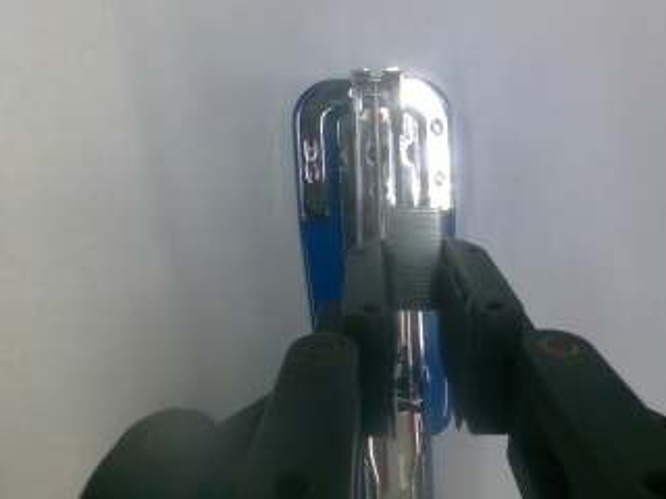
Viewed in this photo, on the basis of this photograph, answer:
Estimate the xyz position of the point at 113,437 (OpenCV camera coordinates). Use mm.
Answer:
(-84, 73, 182)

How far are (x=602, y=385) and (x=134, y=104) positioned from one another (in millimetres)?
175

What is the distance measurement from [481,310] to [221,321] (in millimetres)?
125

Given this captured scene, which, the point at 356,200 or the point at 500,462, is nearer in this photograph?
the point at 356,200

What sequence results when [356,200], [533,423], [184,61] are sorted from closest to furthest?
1. [533,423]
2. [356,200]
3. [184,61]

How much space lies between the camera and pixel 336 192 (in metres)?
0.153

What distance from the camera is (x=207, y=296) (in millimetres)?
177

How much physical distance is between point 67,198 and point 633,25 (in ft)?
0.736

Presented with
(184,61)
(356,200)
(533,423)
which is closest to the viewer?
(533,423)

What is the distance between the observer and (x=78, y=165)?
17.6 cm

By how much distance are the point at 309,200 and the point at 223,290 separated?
0.164 ft

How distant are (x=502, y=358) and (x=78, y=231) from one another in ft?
0.537

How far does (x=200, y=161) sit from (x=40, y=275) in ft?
0.244

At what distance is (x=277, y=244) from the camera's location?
17.4cm

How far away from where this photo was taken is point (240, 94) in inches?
6.76

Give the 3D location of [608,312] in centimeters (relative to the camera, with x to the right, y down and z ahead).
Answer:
(10.9, 2.5, 16.9)

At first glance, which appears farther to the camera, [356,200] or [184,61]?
[184,61]

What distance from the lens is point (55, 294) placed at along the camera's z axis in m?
0.180

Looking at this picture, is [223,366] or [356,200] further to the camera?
[223,366]

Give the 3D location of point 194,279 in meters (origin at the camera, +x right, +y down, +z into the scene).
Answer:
(-0.052, 0.011, 0.176)

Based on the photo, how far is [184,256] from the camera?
0.176 metres

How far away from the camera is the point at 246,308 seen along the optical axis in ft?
0.577

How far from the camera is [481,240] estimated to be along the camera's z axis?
0.559 ft
